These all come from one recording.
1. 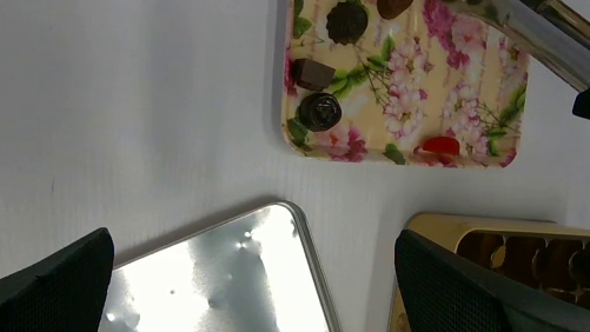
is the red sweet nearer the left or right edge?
Right
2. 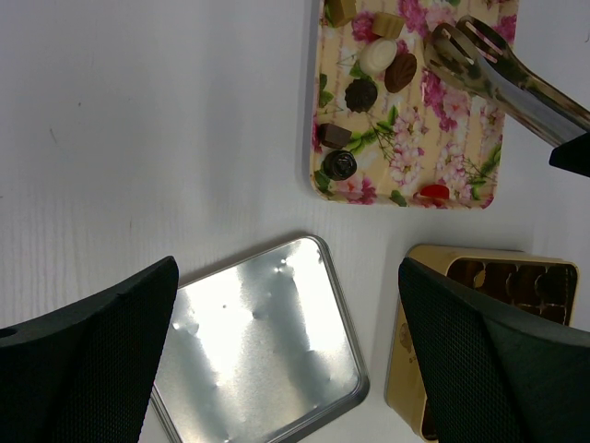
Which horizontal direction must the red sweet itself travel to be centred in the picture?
Left
